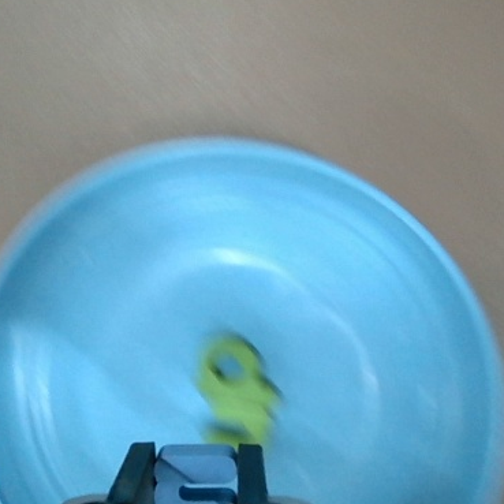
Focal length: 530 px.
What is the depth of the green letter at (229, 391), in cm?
20.8
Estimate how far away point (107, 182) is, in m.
0.193
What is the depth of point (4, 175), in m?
0.221
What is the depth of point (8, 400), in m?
0.219
